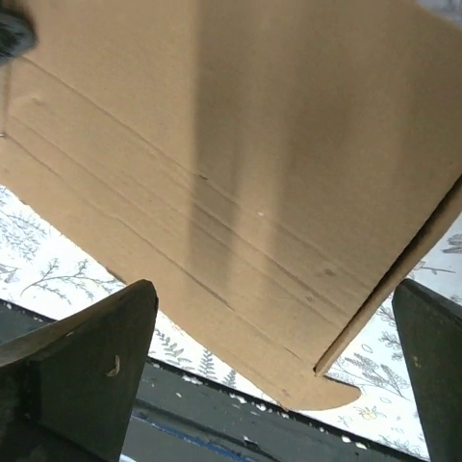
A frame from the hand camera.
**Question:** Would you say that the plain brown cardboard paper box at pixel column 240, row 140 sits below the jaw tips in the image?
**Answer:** no

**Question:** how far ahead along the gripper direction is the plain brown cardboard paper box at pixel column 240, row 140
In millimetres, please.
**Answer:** ~47 mm

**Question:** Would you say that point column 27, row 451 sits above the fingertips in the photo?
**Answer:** no

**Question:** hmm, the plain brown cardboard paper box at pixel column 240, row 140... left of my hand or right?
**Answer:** left

